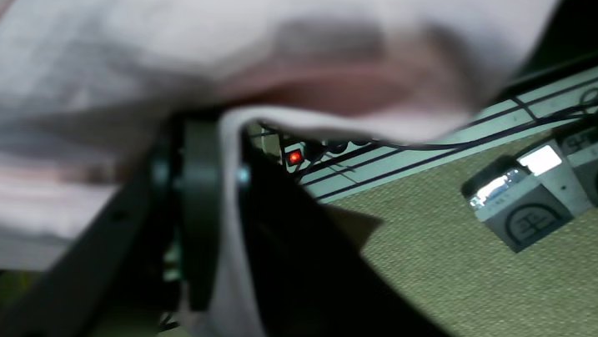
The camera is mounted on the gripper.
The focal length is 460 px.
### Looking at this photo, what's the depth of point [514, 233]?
Approx. 30.1 inches.

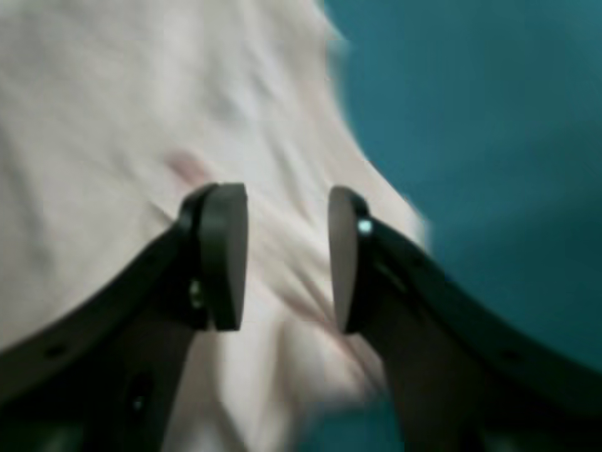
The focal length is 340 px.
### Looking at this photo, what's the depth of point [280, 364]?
Approx. 6.8 inches.

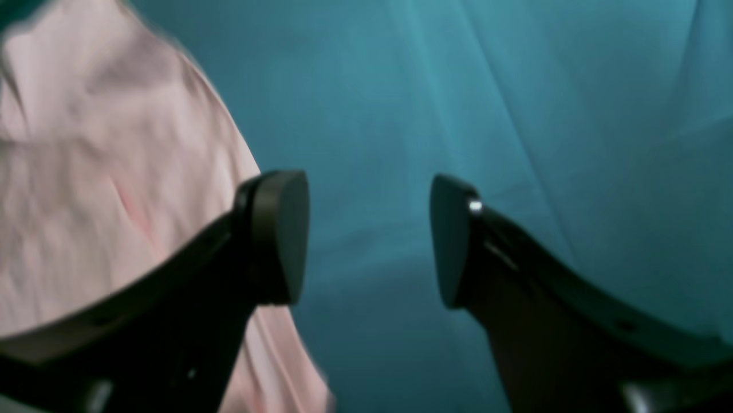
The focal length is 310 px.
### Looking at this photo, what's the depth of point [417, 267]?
Approx. 9.3 inches.

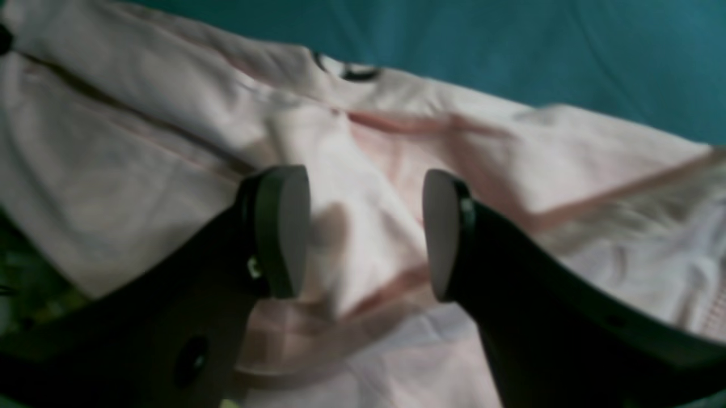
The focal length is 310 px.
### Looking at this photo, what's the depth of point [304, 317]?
Approx. 7.2 inches.

